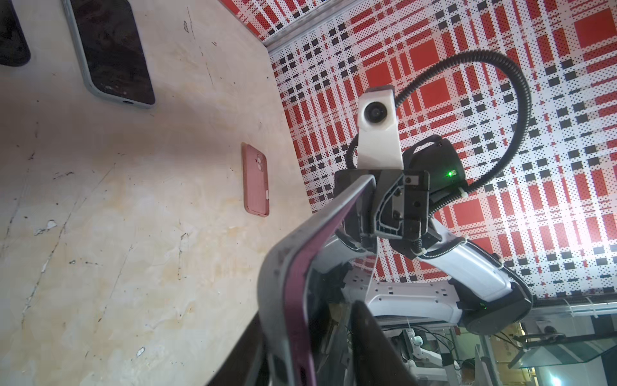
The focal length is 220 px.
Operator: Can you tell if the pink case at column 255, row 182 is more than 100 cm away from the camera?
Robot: no
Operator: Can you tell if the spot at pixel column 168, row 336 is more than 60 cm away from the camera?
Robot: no
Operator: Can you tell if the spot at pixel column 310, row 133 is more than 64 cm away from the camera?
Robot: yes
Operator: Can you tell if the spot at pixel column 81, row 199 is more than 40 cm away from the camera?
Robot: no
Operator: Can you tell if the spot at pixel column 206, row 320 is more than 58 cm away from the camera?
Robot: no
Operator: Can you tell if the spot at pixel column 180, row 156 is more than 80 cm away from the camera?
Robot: no
